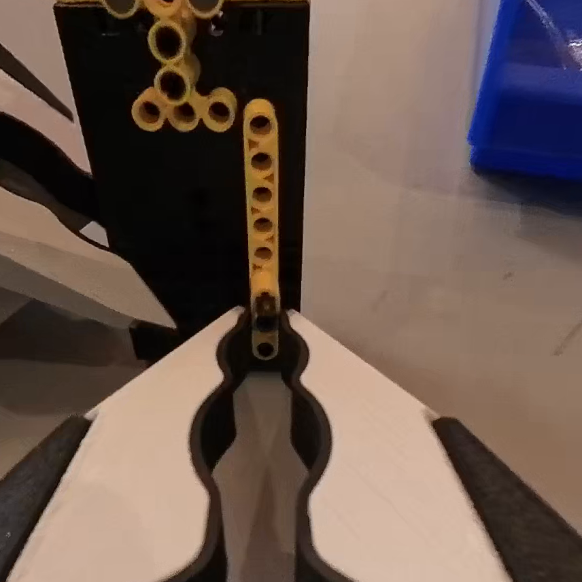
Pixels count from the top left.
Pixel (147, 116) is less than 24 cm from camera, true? Yes
